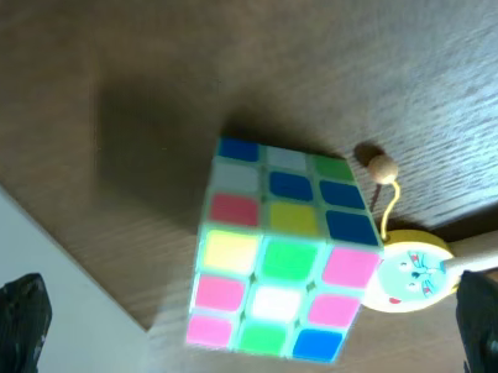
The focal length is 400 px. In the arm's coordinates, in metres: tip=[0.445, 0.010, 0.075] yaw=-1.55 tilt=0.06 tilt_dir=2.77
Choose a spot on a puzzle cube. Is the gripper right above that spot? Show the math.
Puzzle cube: pixel (288, 250)
Where the gripper would land: (244, 215)
Error right in the picture ≈ 0.014 m
Error up in the picture ≈ -0.008 m
Picture right, in the arm's axes = (cos(yaw), sin(yaw)) = (cos(-1.55), sin(-1.55)) = (0.021, -1.000)
Picture up, in the arm's axes = (-sin(yaw), cos(yaw)) = (1.000, 0.021)
Move = error right * picture right + error up * picture up = 0.014 * (0.021, -1.000) + (-0.008) * (1.000, 0.021) = (-0.008, -0.014) m
Goal = tip + move = (0.445, 0.010) + (-0.008, -0.014) = (0.437, -0.004) m
Distance to move = sqrt((-0.008)^2 + (-0.014)^2) = 0.016 m
Lined up (within 0.02 m)? 0.016 < 0.02, so yes
